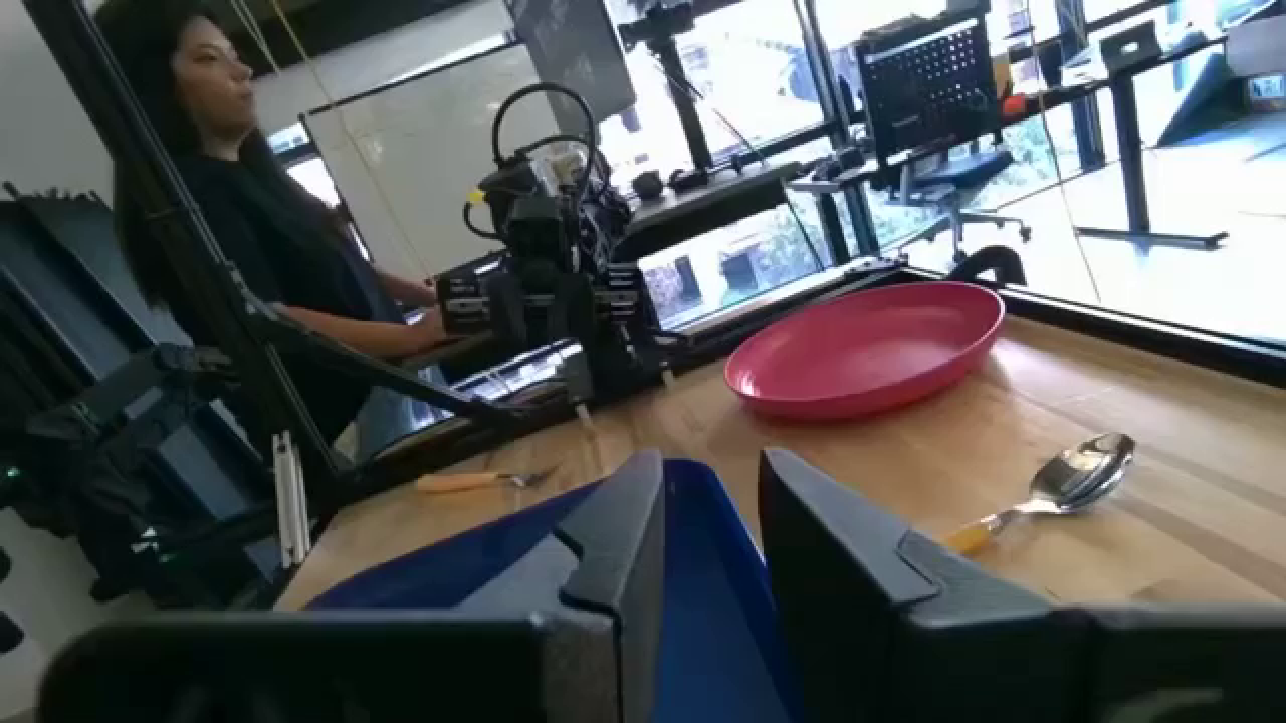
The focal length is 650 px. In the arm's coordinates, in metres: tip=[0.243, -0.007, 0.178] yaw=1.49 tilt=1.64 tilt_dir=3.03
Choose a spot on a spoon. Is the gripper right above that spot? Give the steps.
Spoon: pixel (1078, 478)
Where the gripper would land: below the picture
Offset right in the picture ≈ 0.171 m
Offset up in the picture ≈ 0.220 m
Picture right, in the arm's axes = (cos(yaw), sin(yaw)) = (cos(1.49), sin(1.49)) = (0.081, 0.997)
Picture up, in the arm's axes = (-sin(yaw), cos(yaw)) = (-0.997, 0.081)
Move = offset right × picture right + offset up × picture up = 0.171 × (0.081, 0.997) + 0.220 × (-0.997, 0.081) = (-0.205, 0.188) m
New position = tip + move = (0.243, -0.007) + (-0.205, 0.188) = (0.038, 0.181) m
Length of the move = √((-0.205)² + 0.188²) = 0.278 m
Lined up (within 0.02 m)? 0.278 ≥ 0.02, so no
